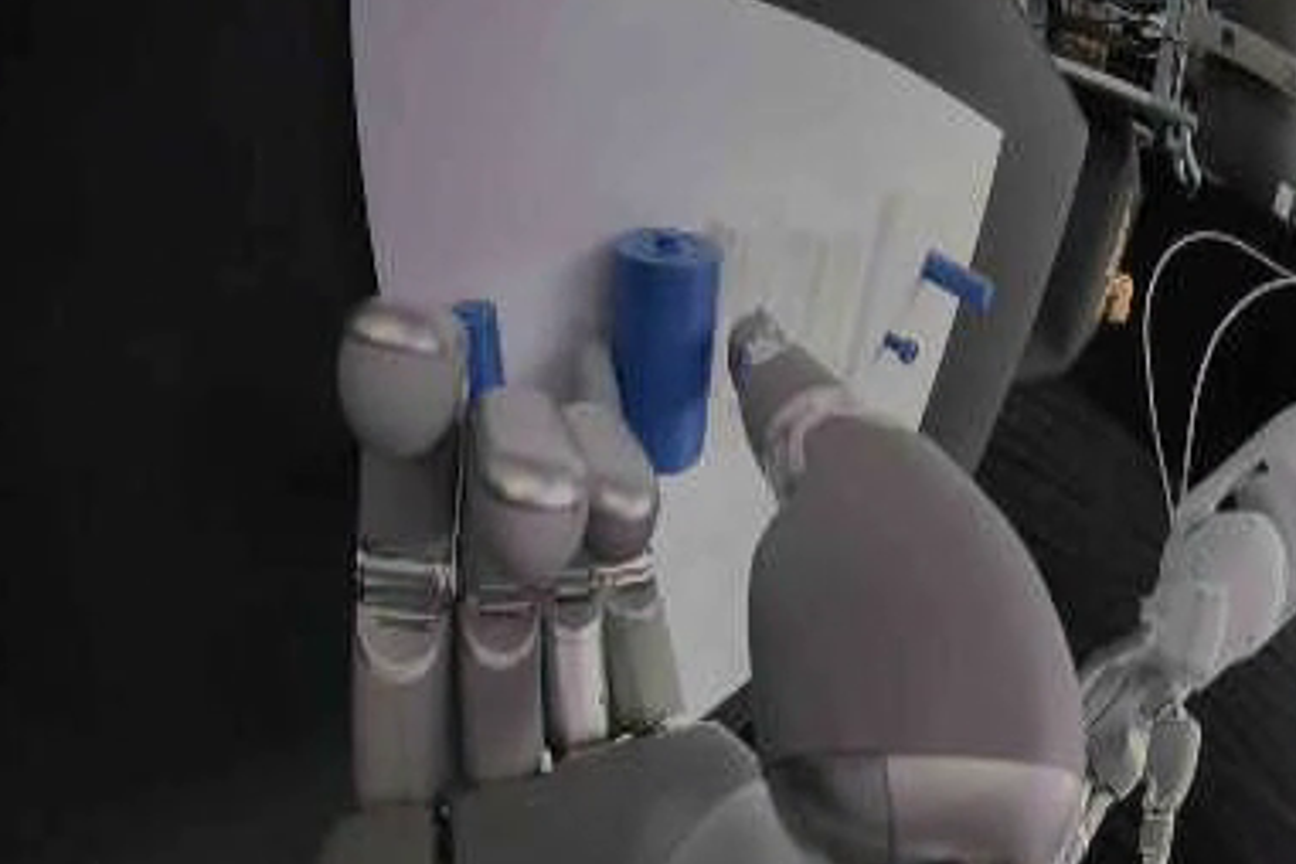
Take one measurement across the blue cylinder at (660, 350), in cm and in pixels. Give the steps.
True size ≈ 2.9 cm
Endpoints: (613, 349), (712, 353)
Size in pixels = √((712 − 613)² + (353 − 349)²) = 99 px
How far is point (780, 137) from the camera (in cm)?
15.3
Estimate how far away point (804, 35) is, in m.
0.137
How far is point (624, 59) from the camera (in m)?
0.110
